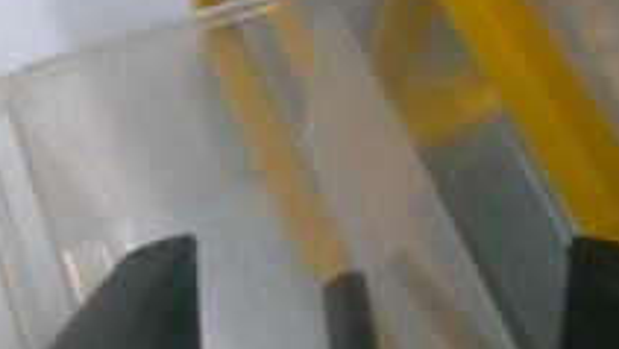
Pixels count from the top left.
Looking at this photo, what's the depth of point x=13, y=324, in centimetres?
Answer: approx. 29.1 cm
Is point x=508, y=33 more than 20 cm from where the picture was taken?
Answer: no
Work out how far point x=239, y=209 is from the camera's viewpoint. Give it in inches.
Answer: approx. 12.7 in
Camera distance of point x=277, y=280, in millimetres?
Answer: approx. 309 mm
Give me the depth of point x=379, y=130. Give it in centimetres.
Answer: approx. 14.2 cm
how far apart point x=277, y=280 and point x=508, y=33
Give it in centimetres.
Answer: approx. 21.2 cm
